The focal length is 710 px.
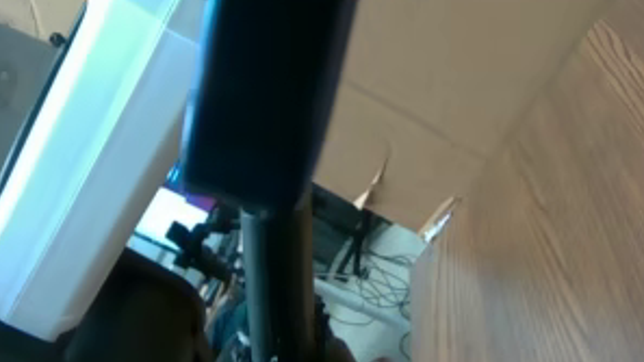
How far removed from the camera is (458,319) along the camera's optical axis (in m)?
0.796

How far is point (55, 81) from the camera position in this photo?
0.819ft

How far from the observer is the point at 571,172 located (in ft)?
2.304

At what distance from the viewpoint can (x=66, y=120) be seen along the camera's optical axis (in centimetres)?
24.9

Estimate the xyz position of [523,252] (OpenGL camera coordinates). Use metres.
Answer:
(0.203, -0.071, -0.723)

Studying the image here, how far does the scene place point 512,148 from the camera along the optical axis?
860mm

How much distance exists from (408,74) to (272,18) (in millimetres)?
841

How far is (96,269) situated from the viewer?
28.8cm

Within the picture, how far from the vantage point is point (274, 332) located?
82mm

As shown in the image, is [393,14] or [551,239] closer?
[551,239]

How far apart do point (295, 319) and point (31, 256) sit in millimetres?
229

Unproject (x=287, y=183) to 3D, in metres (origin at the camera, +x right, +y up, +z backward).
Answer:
(-0.003, 0.000, -0.065)

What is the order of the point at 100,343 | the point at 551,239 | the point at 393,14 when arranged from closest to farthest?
the point at 100,343 → the point at 551,239 → the point at 393,14

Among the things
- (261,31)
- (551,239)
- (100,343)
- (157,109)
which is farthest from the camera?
(551,239)

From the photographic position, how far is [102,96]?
9.53 inches

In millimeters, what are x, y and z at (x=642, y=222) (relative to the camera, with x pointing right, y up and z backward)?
(251, -31, -559)

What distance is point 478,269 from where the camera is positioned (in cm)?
80.5

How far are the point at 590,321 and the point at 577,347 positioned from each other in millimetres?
23

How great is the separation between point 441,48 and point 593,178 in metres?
0.279

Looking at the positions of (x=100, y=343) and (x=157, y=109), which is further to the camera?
(x=100, y=343)

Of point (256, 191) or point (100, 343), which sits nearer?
point (256, 191)

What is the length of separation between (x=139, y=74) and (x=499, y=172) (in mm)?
697
